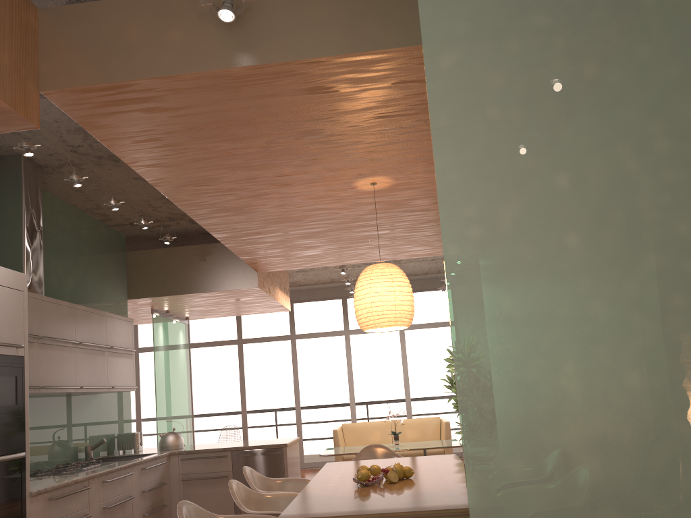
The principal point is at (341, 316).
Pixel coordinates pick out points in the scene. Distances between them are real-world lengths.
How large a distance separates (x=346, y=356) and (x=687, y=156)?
984cm

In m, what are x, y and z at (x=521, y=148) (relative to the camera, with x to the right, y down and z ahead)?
(0.41, -0.38, 1.36)

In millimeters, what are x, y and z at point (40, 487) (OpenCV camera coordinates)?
(-1951, 1110, 3860)

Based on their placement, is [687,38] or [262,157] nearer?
[687,38]

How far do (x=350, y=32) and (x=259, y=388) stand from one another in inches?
359

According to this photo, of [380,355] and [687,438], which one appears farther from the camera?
[380,355]

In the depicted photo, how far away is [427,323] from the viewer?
1101 cm

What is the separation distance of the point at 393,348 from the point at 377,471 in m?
7.30

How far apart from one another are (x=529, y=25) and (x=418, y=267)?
29.6ft

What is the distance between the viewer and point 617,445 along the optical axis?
1.26 m

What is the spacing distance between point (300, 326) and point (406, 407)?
2.47 m

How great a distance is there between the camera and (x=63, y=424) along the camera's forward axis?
17.7 feet

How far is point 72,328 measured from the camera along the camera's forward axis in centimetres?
498

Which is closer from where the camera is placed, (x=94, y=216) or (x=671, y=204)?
(x=671, y=204)

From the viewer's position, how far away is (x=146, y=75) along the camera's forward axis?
8.58 ft

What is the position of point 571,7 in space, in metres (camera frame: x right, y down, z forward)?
(0.54, -0.72, 1.39)

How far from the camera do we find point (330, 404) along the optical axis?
1100 cm

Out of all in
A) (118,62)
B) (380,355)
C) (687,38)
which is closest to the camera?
(687,38)

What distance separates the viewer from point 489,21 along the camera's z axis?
140cm

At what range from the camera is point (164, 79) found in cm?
263

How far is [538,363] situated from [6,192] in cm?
463

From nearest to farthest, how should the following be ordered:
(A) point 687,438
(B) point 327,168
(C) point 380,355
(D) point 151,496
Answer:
(A) point 687,438 → (B) point 327,168 → (D) point 151,496 → (C) point 380,355

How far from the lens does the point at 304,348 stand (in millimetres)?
11166
